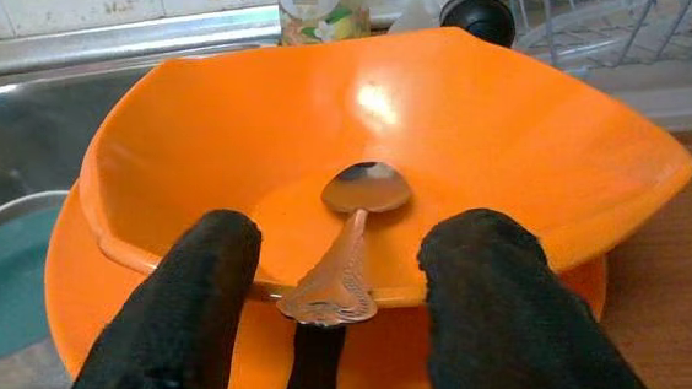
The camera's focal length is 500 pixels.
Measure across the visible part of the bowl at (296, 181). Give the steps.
Actual span ≈ 17.4 cm
Endpoints: (82, 207), (671, 138)
Span in pixels = √((671 - 82)² + (207 - 138)²) = 593 px
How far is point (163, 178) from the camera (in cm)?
20.1
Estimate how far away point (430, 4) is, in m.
0.460
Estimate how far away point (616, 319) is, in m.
0.167
